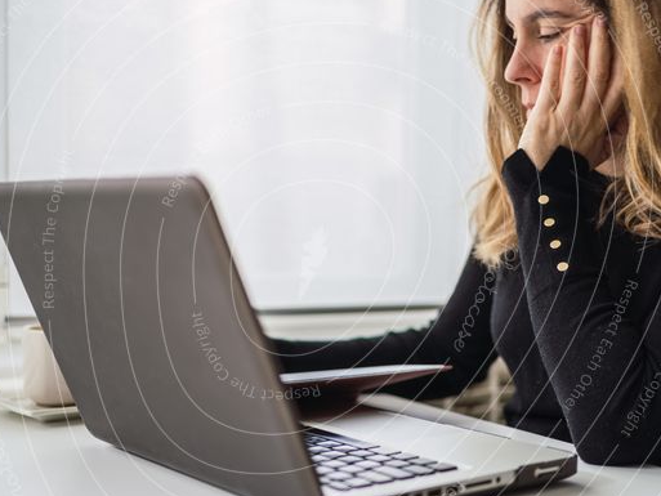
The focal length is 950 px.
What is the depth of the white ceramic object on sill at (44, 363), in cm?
91.8
